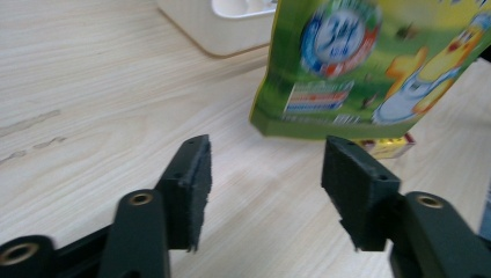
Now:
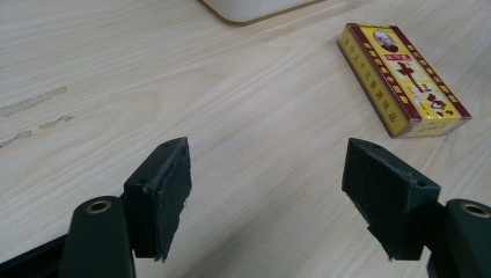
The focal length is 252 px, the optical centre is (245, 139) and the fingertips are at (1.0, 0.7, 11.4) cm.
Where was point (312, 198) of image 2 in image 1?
[282, 213]
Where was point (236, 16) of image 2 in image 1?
[218, 50]
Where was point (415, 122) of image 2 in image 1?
[369, 146]
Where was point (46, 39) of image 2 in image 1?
[41, 65]
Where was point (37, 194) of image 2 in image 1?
[31, 209]
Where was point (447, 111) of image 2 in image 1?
[396, 138]
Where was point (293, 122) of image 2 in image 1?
[267, 145]
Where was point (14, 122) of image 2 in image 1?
[9, 142]
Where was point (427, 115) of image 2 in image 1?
[380, 140]
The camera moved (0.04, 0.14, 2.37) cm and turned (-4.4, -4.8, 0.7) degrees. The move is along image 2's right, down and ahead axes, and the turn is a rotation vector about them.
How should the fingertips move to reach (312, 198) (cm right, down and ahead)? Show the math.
In image 1: (282, 213)
Lens distortion: small
Corrected for the turn = (282, 213) rotated by (4.4, 4.8, -0.7) degrees = (304, 193)
Parallax in x = 304 - 312 = -8 px, too small to triangulate
Estimated depth: about 16.0 cm
Right of the camera = (x - centre x) * depth / focal length = (312 - 245) * 16.0 / 252 = 4.3 cm
Down from the camera = (y - centre y) * depth / focal length = (198 - 139) * 16.0 / 252 = 3.7 cm
From the fingertips = (right, down, depth) - fingertips = (4.3, 3.7, 16.0) - (1.0, 0.7, 11.4) = (3.3, 3.0, 4.6) cm
Would closing now pinch that exact spot? no
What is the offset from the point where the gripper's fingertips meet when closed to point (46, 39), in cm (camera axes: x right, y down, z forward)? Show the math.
In image 1: (41, 65)
Lens distortion: small
Corrected for the turn = (41, 65) rotated by (4.4, 4.8, -0.7) degrees = (68, 51)
Parallax in x = 68 - 46 = 22 px
Pixels from centre = 68 - 245 = -177 px
Depth = (focal length * move right - pixels from centre * move ahead) / parallax = (252 * 0.04 - (-177) * 2.37) / 22 = (10.08 - (-419.49)) / 22 = 429.57 / 22 = 19.5 cm
Right of the camera = (x - centre x) * depth / focal length = (46 - 245) * 19.5 / 252 = -15.4 cm
Down from the camera = (y - centre y) * depth / focal length = (39 - 139) * 19.5 / 252 = -7.7 cm
From the fingertips = (right, down, depth) - fingertips = (-15.4, -7.7, 19.5) - (1.0, 0.7, 11.4) = (-16.4, -8.4, 8.1) cm
Would closing now pinch that exact spot? no
